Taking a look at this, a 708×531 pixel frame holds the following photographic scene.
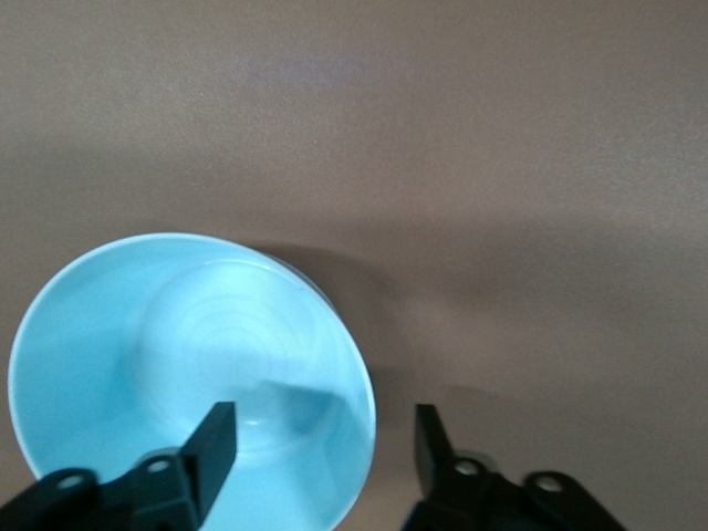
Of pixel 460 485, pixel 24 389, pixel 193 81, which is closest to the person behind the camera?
pixel 460 485

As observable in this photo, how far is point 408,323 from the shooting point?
0.170 meters

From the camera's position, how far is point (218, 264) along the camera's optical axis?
0.166 meters

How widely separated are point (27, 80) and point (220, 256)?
10.0 cm

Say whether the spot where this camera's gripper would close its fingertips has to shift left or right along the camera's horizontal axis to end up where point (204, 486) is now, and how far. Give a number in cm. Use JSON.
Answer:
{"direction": "left", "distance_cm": 3.3}

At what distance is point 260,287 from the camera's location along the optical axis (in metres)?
0.167

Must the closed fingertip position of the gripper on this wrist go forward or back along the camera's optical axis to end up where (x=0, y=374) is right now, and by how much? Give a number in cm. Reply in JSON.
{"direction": "forward", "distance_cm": 2.1}

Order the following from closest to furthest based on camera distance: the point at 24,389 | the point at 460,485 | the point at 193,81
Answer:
1. the point at 460,485
2. the point at 24,389
3. the point at 193,81

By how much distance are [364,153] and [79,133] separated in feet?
0.363

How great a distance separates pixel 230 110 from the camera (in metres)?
0.159

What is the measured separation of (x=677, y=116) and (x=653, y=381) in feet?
0.332

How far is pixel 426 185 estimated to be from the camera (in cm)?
16.0

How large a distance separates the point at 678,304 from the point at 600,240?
4.1 cm

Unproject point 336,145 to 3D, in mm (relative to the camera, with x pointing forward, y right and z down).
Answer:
(159, -7, -45)

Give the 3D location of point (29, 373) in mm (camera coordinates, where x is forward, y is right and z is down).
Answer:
(137, -106, 34)

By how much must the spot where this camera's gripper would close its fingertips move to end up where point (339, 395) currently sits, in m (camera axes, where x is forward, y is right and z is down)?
(0.006, 0.004, -0.009)

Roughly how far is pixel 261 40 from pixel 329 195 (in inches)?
2.39

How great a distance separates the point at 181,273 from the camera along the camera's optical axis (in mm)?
167

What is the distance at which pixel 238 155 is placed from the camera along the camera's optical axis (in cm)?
16.2

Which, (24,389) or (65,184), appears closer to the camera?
(24,389)

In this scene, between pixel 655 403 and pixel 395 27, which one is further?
pixel 655 403

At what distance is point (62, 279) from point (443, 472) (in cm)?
12.4

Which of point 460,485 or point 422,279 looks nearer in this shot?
point 460,485

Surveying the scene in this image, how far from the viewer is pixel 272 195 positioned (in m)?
0.164

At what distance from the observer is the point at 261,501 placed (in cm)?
16.6

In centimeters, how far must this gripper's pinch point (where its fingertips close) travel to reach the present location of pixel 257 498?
4.3

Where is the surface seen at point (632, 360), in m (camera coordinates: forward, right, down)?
(0.169, 0.110, 0.037)
